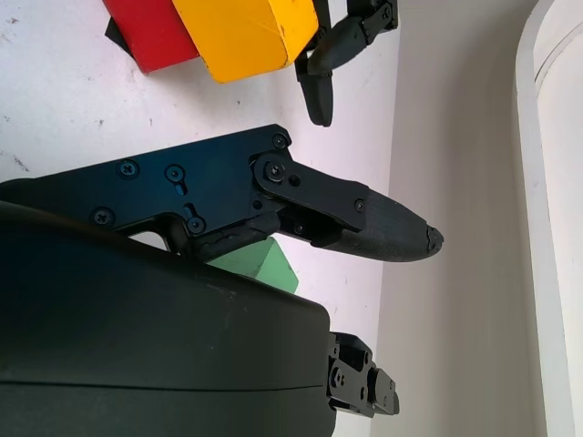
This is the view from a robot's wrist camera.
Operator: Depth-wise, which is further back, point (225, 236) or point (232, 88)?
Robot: It's point (232, 88).
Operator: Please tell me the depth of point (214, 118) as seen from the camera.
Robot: About 23.4 cm from the camera.
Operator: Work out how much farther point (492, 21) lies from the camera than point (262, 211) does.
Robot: Roughly 67.3 cm.
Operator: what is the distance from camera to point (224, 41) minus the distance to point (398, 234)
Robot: That's about 5.7 cm.
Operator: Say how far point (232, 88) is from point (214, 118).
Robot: I'd say 3.4 cm.
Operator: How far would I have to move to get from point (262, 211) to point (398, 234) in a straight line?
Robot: It comes to 4.3 cm.
